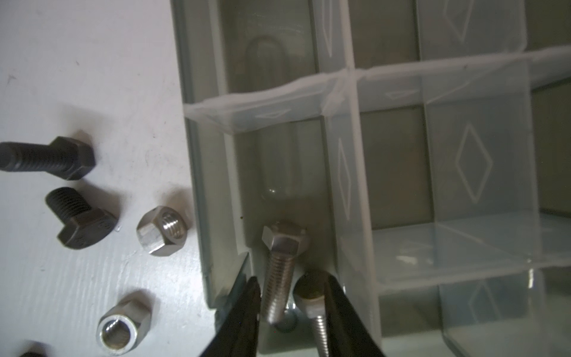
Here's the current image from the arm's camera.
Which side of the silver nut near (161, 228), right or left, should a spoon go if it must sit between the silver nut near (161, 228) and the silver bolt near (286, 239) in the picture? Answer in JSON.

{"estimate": "right"}

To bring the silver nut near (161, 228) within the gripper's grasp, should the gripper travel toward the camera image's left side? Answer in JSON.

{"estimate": "yes"}

